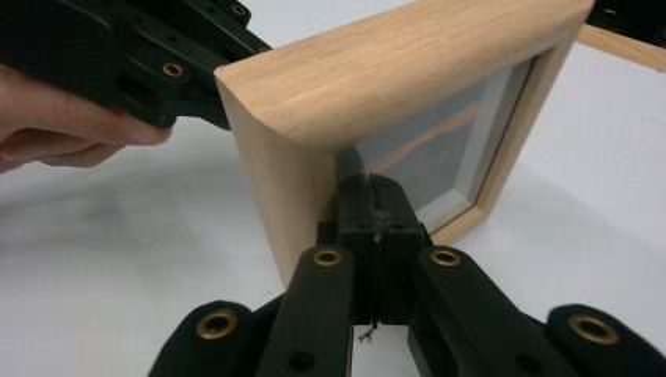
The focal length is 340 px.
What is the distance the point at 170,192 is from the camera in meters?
0.217

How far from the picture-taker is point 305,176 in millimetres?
90

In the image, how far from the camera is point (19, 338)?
16.0 centimetres

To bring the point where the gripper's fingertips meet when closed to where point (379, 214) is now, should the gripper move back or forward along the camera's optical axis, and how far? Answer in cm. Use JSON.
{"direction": "back", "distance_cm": 3.2}

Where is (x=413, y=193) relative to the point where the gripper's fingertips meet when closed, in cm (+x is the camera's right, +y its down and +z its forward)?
(2.3, -0.4, 2.0)

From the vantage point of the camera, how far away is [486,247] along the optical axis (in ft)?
0.603

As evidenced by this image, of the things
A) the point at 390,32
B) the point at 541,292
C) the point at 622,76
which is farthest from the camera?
the point at 622,76

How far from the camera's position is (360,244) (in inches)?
2.94

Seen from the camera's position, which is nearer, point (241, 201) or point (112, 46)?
point (112, 46)

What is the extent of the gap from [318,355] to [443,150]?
9.0cm

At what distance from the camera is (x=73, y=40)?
0.091 meters

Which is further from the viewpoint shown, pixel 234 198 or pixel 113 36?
pixel 234 198

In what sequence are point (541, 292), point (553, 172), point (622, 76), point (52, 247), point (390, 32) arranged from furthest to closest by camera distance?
point (622, 76) > point (553, 172) > point (52, 247) > point (541, 292) > point (390, 32)

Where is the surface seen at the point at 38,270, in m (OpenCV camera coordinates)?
(-0.159, 0.045, 0.183)

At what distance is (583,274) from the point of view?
171 mm

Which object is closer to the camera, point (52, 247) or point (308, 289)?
point (308, 289)

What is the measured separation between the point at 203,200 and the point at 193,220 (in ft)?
0.051

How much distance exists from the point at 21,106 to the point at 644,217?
29.1 cm

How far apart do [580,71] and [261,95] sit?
0.326 m

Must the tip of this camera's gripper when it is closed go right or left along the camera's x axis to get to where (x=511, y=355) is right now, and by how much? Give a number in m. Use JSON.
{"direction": "right", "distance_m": 0.017}

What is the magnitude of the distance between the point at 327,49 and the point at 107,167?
0.709 feet

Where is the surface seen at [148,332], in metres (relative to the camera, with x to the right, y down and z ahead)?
(-0.087, 0.068, 0.160)

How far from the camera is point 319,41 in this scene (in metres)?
0.086

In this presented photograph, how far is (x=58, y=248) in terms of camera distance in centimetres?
19.2

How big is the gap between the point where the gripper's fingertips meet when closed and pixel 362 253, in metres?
0.038

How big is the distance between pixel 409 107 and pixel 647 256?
0.570 ft

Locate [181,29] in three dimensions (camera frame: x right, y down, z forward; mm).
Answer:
(-57, -60, 128)
